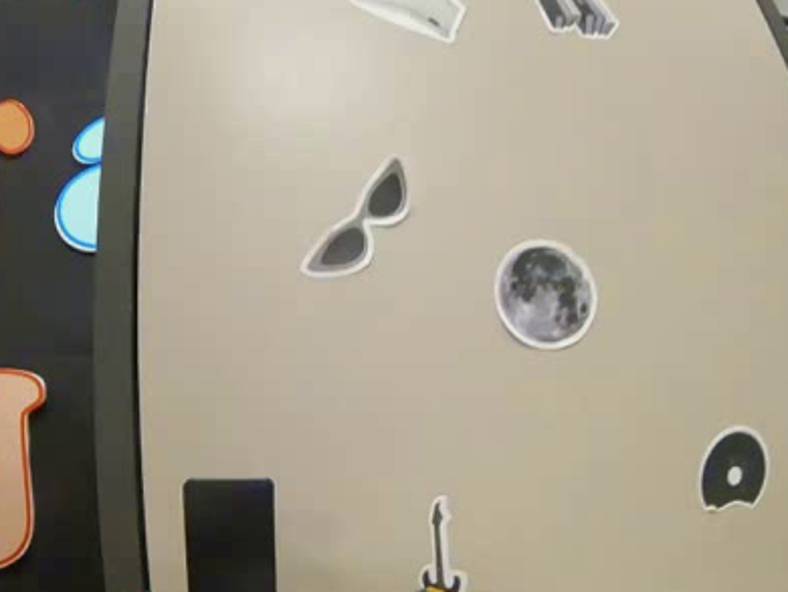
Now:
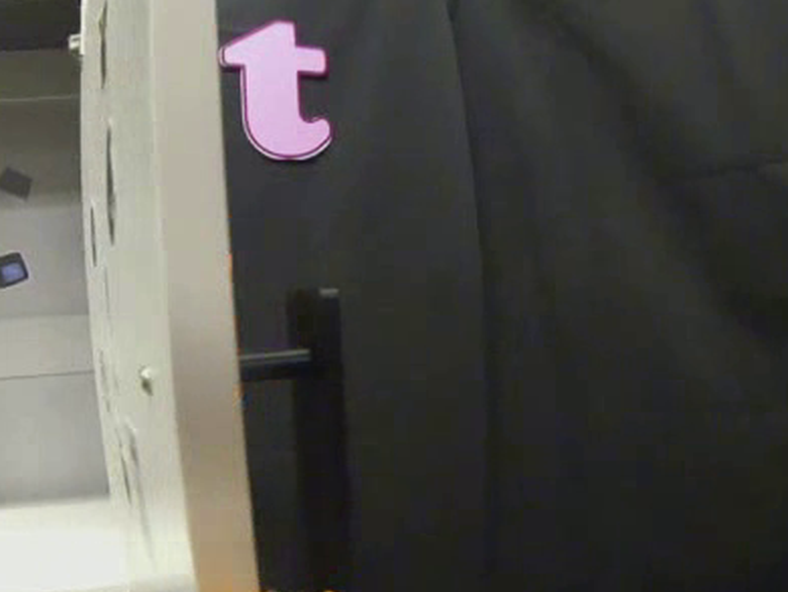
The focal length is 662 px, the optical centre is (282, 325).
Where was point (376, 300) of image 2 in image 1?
hidden
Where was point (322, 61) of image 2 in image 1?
hidden
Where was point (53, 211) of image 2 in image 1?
hidden
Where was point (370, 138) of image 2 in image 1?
hidden
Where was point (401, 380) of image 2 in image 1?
hidden
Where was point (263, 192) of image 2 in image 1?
hidden
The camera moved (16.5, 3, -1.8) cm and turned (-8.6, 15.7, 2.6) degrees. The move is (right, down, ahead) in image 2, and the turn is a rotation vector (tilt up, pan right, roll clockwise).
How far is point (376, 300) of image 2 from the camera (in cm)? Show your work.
Same point in image 1: hidden, so can't triangulate
Depth by eye ≈ 95.4 cm
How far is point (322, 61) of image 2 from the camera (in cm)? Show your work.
Same point in image 1: hidden, so can't triangulate
Depth by eye ≈ 92.4 cm
